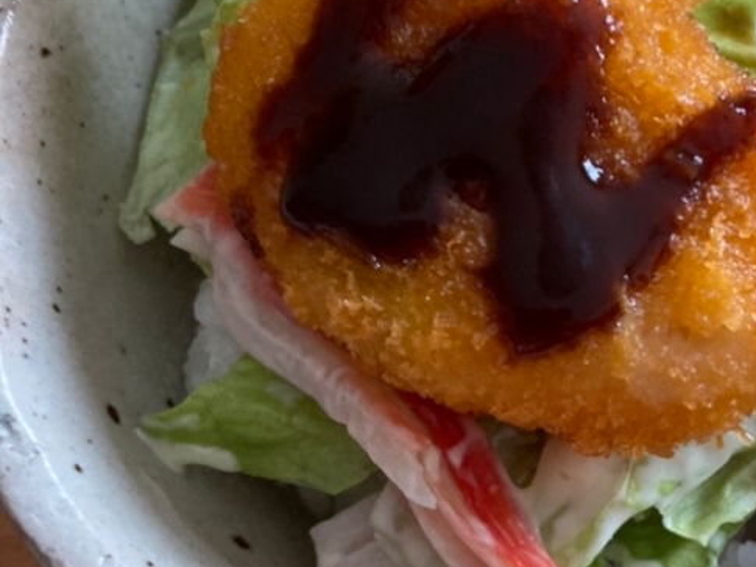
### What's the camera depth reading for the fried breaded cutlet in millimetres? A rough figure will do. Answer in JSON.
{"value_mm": 200}

